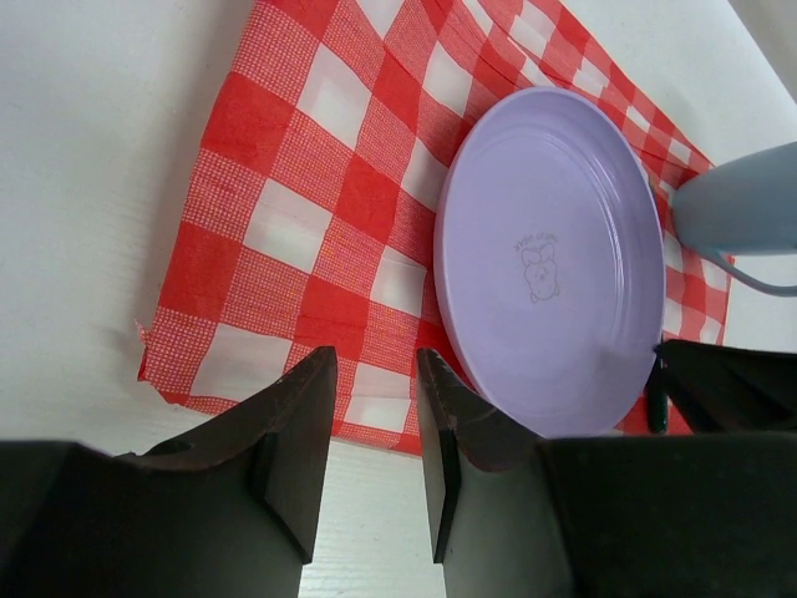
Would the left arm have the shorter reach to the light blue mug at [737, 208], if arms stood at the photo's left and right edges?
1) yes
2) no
2) no
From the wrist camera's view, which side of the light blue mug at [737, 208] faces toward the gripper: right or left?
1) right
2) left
2) left
